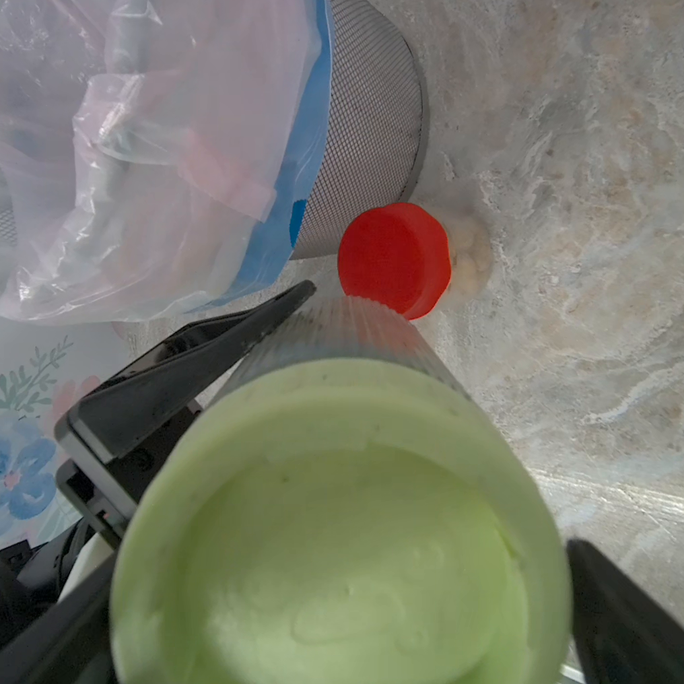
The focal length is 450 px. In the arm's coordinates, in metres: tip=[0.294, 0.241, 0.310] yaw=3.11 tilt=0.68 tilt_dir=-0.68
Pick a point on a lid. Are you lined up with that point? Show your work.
Lid: at (394, 250)
Where the gripper would land if lowered straight down: (366, 563)
Error right in the picture ≈ -0.087 m (measured parallel to the ground, though from here the point appears right of the landing spot)
Error up in the picture ≈ 0.069 m
Picture right, in the arm's axes = (cos(yaw), sin(yaw)) = (cos(3.11), sin(3.11)) = (-1.000, 0.032)
Picture up, in the arm's axes = (-sin(yaw), cos(yaw)) = (-0.032, -1.000)
Move = error right × picture right + error up × picture up = -0.087 × (-1.000, 0.032) + 0.069 × (-0.032, -1.000) = (0.085, -0.072) m
Target = tip + move = (0.294, 0.241) + (0.085, -0.072) = (0.379, 0.169) m
Distance to move = √(0.085² + (-0.072)²) = 0.111 m
Lined up (within 0.02 m)? 0.111 ≥ 0.02, so no
